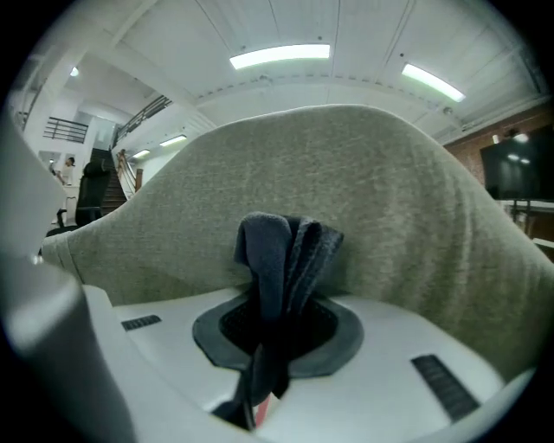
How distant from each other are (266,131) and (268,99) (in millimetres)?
3096

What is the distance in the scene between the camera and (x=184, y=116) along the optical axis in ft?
7.57

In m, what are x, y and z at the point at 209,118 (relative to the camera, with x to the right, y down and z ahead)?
(-1.723, -2.410, 2.469)

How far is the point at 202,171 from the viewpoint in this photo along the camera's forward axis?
142 mm

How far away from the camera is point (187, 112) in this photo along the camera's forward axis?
198.7 cm

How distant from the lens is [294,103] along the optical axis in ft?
7.37

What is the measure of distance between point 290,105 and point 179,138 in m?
3.10

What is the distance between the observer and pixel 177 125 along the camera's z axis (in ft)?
8.57

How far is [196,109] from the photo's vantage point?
6.485 feet

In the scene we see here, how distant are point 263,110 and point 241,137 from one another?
3.40m

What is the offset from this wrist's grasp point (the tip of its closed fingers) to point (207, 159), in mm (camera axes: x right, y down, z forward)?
(-87, -128, 38)

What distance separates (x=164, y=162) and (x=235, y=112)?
3.23 m

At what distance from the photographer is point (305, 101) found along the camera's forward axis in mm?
2163

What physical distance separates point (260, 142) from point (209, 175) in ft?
0.24

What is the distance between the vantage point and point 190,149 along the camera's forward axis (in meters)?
0.15

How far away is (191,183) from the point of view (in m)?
0.14

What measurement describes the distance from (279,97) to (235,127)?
9.940ft

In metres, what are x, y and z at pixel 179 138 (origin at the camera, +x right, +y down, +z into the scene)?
(-2.898, -2.282, 2.824)

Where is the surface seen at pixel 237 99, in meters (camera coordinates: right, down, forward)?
(-0.921, -2.498, 2.108)

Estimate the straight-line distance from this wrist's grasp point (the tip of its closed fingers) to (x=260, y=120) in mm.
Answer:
192
